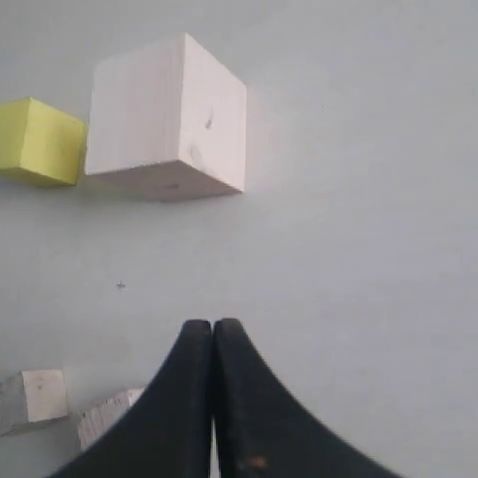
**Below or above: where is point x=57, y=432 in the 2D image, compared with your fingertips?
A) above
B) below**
B) below

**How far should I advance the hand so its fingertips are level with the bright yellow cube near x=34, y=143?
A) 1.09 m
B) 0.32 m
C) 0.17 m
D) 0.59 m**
B) 0.32 m

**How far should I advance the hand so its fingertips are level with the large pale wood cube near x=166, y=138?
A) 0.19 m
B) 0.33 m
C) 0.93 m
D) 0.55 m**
A) 0.19 m

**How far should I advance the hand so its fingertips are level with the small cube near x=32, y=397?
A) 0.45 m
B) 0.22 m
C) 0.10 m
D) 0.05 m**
B) 0.22 m

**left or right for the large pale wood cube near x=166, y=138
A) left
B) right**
A) left

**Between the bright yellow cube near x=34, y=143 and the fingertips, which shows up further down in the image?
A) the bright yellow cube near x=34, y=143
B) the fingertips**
B) the fingertips

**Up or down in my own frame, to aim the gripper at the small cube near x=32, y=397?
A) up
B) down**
B) down

